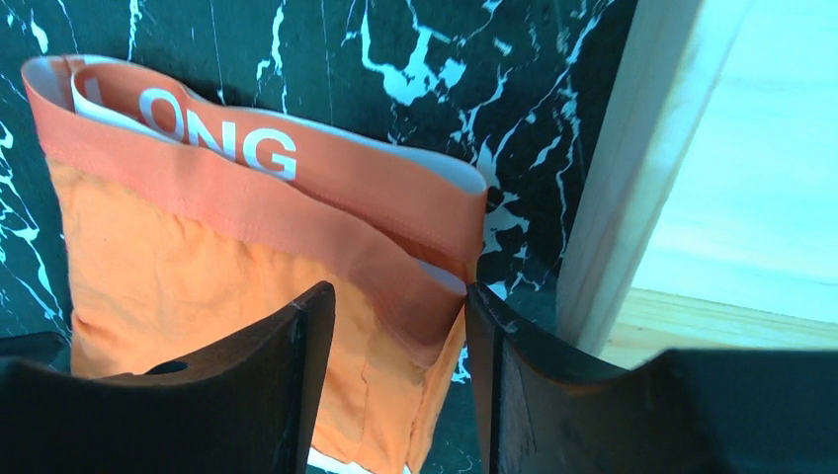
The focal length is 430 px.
Query: Relative to the gripper, how far over to the left or right is the orange fabric at (x=205, y=239), in mm? Return JSON. Use signs: + is right.
Result: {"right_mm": -75}
Query: How far should I advance the hand so its fingertips are level with the orange fabric at (x=205, y=239), in mm? Return JSON.
Result: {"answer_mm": 25}
